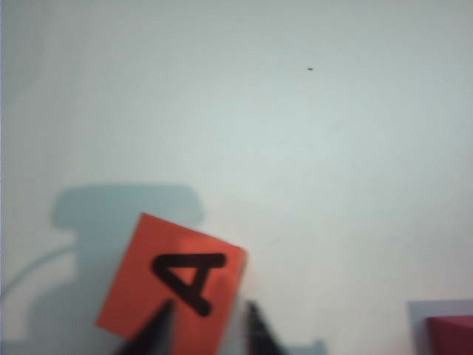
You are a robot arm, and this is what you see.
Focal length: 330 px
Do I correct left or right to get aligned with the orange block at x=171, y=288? From what I can see, left.
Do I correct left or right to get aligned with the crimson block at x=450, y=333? From what I can see, right.
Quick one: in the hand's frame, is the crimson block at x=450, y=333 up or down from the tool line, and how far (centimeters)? You'd move 6.3cm down.
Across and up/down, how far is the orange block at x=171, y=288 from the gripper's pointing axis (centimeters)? You'd move 2.1cm left and 2.8cm down.
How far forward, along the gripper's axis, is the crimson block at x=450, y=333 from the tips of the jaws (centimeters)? Something like 4.1cm.
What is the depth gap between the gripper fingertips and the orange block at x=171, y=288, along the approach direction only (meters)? Looks like 0.035m.
